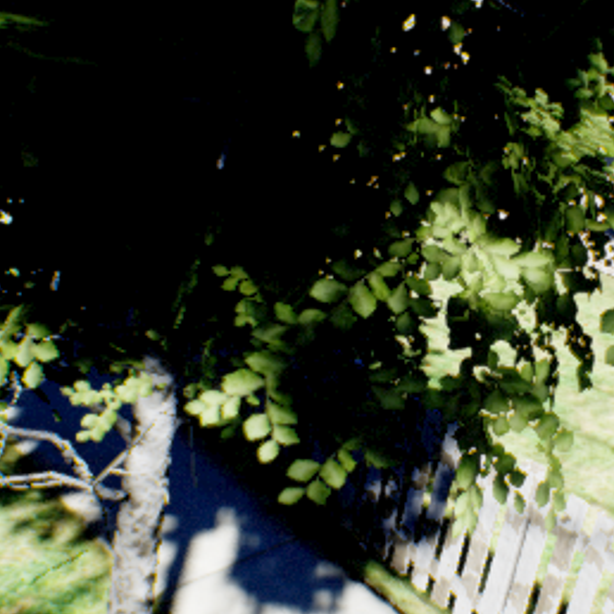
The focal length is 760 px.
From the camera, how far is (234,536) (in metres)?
5.47

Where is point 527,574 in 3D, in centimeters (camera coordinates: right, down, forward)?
(134, 160, 443)

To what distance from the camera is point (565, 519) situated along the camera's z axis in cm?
417

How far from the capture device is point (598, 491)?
672 centimetres

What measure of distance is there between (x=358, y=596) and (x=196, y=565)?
41.1 inches

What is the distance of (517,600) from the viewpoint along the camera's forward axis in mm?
4505

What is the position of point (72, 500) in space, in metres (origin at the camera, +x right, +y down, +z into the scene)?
(-1.49, 1.30, 5.68)

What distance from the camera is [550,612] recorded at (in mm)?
4315

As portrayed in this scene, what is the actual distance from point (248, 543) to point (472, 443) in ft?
14.0

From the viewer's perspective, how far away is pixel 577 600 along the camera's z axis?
13.7 feet

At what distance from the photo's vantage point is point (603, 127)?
1196 millimetres

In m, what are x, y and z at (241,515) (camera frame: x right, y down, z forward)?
(-0.39, 1.47, 5.70)

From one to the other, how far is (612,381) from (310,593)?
5.86m

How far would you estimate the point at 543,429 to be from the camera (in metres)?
1.57

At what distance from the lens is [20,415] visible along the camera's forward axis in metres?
6.65
